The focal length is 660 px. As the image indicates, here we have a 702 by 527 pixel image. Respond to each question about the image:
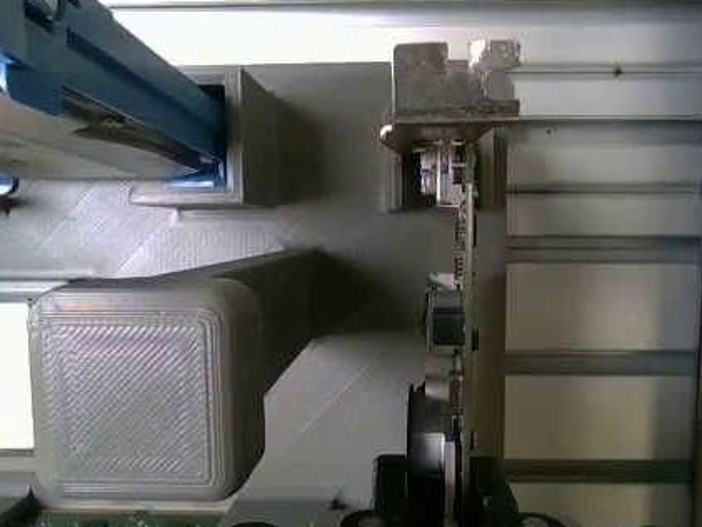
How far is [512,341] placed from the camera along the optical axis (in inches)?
8.91

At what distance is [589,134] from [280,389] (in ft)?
0.45

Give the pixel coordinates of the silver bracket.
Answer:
(452,85)

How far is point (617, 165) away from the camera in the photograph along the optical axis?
8.65 inches

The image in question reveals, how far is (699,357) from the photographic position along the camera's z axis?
20.5cm

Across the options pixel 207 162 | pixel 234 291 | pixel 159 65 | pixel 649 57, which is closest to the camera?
pixel 234 291

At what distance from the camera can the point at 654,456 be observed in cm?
22.2

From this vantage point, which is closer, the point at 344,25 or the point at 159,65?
the point at 159,65

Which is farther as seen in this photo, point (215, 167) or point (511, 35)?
point (511, 35)

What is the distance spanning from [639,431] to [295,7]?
0.19m

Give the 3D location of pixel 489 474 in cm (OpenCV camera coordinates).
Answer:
(2.9, 4.4, 13.4)

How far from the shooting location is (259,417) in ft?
0.31

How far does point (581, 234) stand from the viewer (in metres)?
0.22

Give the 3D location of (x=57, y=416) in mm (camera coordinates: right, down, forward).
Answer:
(-38, 20, 85)

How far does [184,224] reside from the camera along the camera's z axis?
0.23 m

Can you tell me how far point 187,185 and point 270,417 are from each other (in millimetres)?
85

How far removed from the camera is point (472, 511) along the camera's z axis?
130mm

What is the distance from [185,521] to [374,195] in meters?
0.13
